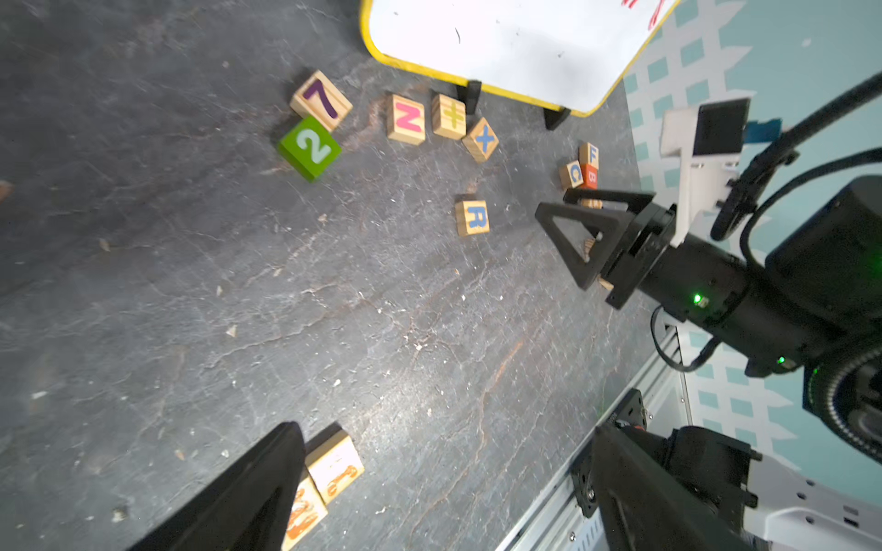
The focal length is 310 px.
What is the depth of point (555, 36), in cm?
29.6
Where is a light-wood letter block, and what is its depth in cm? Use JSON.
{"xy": [317, 100], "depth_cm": 21.4}
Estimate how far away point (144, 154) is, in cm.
17.1
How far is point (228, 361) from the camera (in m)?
0.188
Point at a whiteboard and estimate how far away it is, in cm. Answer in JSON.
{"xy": [552, 50], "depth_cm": 30.7}
